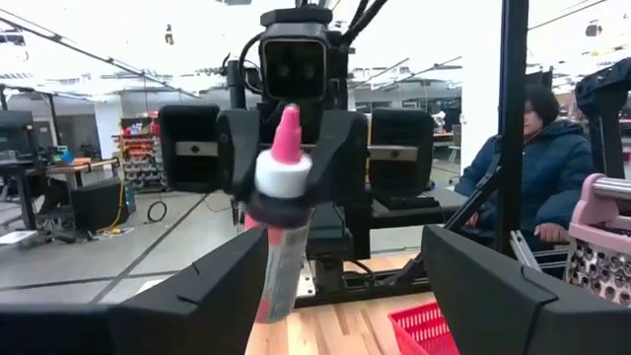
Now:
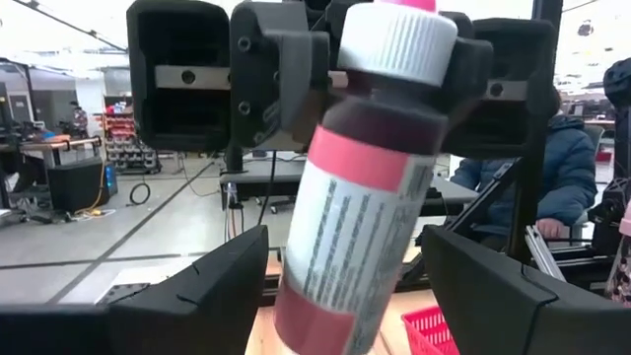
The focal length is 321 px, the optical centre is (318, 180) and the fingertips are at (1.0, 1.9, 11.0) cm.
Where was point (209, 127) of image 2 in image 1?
[210, 176]
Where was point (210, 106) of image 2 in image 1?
[210, 162]
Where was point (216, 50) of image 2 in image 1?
[213, 129]
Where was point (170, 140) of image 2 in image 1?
[184, 186]
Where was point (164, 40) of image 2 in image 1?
[180, 127]
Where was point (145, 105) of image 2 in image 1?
[169, 165]
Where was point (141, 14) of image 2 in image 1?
[165, 115]
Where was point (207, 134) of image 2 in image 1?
[209, 182]
